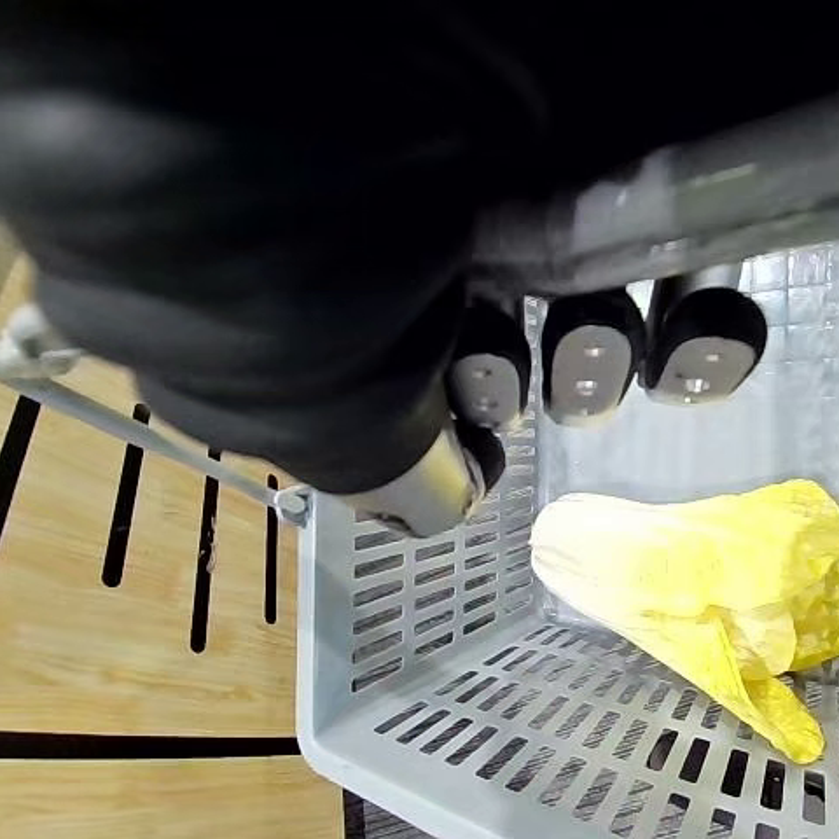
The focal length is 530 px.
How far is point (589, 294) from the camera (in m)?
0.082
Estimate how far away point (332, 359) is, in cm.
5.9
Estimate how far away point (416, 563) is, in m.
0.300
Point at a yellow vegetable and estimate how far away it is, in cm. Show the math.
Position in the image: (741, 589)
Endpoints: (662, 660), (785, 483)
Size in the image = sqrt((785 - 662)**2 + (660 - 483)**2) = 216 px
Actual size ~ 12.1 cm
Depth = focal length * actual size / size in the image = 530 * 12.1 / 216 = 29.7 cm
